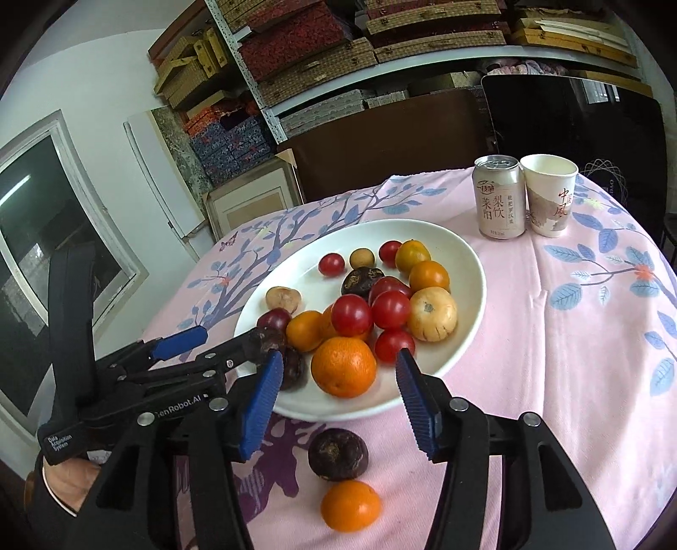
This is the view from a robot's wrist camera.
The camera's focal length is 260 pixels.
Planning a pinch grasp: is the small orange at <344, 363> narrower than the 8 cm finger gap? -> Yes.
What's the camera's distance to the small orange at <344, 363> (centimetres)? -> Roughly 16.9 cm from the viewpoint.
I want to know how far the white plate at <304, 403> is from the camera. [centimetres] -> Its depth is about 19.4 cm.
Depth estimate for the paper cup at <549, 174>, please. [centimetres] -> It's 17.9 cm away.
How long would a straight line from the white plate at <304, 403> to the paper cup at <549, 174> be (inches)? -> roughly 12.4 in
